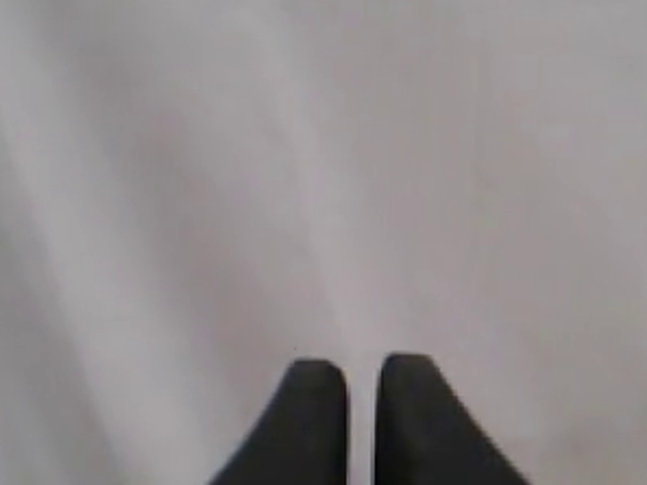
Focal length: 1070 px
Query: How long would a straight line from the spot at (314, 92) to the white curtain at (504, 35) be in centimetres? No need to be exact.
Result: 13 centimeters.
Query: What distance separates the spot at (486, 162) from the camera in centimetres? No need to be exact.
Result: 68 centimeters.
Query: Please tell me the depth of the white curtain at (504, 35) as seen from the camera. Use centimetres. No need to be exact.
Result: 66 centimeters.
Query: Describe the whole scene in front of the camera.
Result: Pale, whitish-grey material that looks like cloth fills the view, with soft folds running down it. Two dark gripper fingers reach up from the bottom edge with a narrow gap between them. The image is blurry, and nothing is held between the fingertips.
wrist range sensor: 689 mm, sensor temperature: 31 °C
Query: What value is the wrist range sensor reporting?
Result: 689 mm
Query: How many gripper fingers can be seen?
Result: There are two gripper fingers.
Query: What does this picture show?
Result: It shows a gripper's two dark fingers in front of a blurry, pale surface with soft folds, like a piece of cloth.
Query: Camera distance of the spot at (471, 194) in centimetres? No need to be exact.
Result: 69 centimeters.
